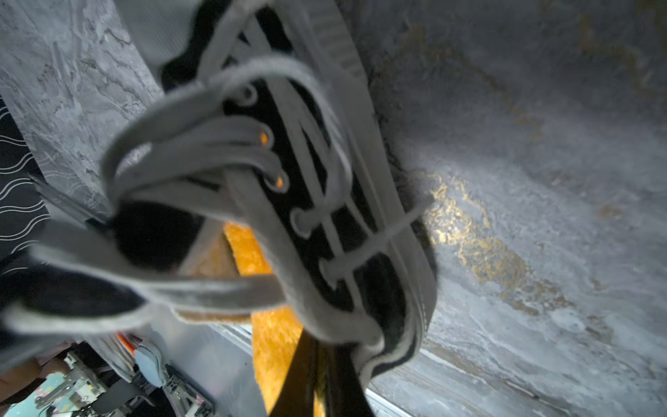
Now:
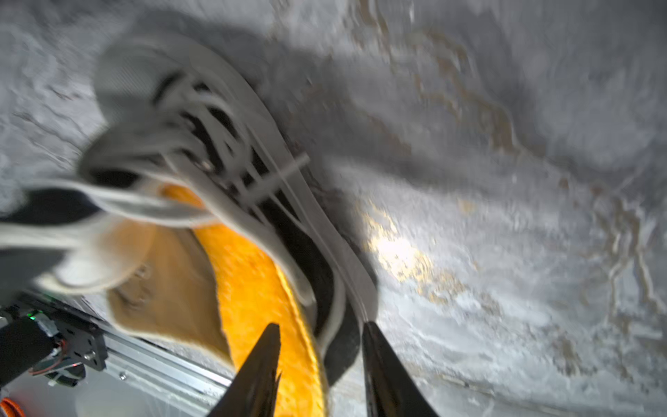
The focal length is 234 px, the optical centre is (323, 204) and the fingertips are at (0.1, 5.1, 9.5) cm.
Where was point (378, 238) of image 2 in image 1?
[463, 232]
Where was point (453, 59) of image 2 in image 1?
out of view
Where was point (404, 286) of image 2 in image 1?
[484, 287]
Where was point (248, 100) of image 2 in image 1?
[337, 47]
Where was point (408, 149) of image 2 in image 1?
[537, 126]
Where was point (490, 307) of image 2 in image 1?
[599, 332]
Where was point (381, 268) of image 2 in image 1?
[458, 264]
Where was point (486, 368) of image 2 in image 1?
[569, 388]
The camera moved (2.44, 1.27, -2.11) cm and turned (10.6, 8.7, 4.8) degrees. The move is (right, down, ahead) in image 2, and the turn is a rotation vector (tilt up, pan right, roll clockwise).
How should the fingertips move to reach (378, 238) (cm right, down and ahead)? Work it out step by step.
Match in image 1: (463, 232)
Lens distortion: small
With the camera's turn undone = (463, 232) rotated by (-10.6, -8.7, -4.8) degrees = (426, 263)
Shift in x = 426 − 378 = 48 px
Pixels from centre = 426 − 323 = 103 px
Depth = (focal length × move right − pixels from centre × move ahead) ÷ shift = (234 × 2.44 − 103 × (-2.11)) ÷ 48 = (570.96 − (-217.33)) ÷ 48 = 788.29 ÷ 48 = 16.4 cm
Right of the camera = (x − centre x) × depth ÷ focal length = (378 − 323) × 16.4 ÷ 234 = 3.9 cm
Down from the camera = (y − centre y) × depth ÷ focal length = (238 − 204) × 16.4 ÷ 234 = 2.4 cm
Offset = (right, down, depth) − fingertips = (3.9, 2.4, 16.4) − (0.1, 5.1, 9.5) = (3.8, -2.7, 6.9) cm
Between the fingers? no
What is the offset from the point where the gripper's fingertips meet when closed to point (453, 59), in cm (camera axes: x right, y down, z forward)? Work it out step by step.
Match in image 1: out of view, so can't triangulate
Depth ≈ 12.6 cm
Right of the camera ≈ 7.1 cm
Down from the camera ≈ -7.3 cm
Offset = (right, down, depth) − fingertips = (7.1, -7.3, 12.6) − (0.1, 5.1, 9.5) = (7.0, -12.4, 3.1) cm
Between the fingers? no
